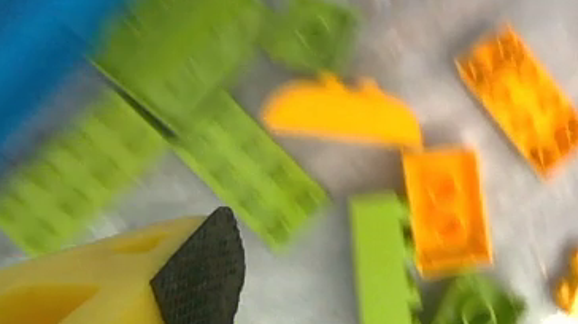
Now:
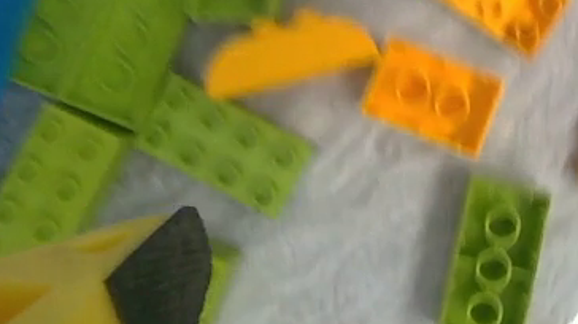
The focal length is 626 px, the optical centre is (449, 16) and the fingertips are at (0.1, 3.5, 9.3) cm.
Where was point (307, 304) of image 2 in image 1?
out of view
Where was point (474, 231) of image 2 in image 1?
[448, 316]
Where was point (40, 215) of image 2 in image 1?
[73, 189]
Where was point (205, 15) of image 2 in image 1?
[281, 56]
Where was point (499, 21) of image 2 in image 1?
[525, 136]
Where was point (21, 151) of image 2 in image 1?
[72, 125]
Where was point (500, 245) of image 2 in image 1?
out of view
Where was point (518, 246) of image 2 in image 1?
out of view
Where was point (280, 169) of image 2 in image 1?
[296, 210]
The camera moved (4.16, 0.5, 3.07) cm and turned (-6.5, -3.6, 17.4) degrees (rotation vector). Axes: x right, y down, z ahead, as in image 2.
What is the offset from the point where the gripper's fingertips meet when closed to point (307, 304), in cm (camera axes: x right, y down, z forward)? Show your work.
Match in image 1: out of view, so can't triangulate
Depth by eye ≈ 24.7 cm
Right of the camera ≈ -5.7 cm
Down from the camera ≈ 11.5 cm
Offset = (right, down, depth) − fingertips = (-5.7, 11.5, 24.7) − (0.1, 3.5, 9.3) = (-5.8, 8.0, 15.4) cm
Would closing now pinch that exact spot? no
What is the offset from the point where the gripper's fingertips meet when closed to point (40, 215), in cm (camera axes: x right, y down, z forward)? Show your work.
Match in image 1: (73, 189)
Lens distortion: small
Without the rotation = (73, 189) rotated by (6.5, 3.6, -17.4) degrees = (189, 203)
Shift in x = 189 − 40 = 149 px
Pixels from centre = 189 − 449 = -260 px
Depth = (focal length × move right − pixels from centre × move ahead) / shift = (626 × 4.16 − (-260) × 3.07) / 149 = (2604.16 − (-798.2)) / 149 = 3402.36 / 149 = 22.8 cm
Right of the camera ≈ -15.1 cm
Down from the camera ≈ 7.3 cm
Offset = (right, down, depth) − fingertips = (-15.1, 7.3, 22.8) − (0.1, 3.5, 9.3) = (-15.2, 3.8, 13.5) cm
Would closing now pinch that exact spot? no
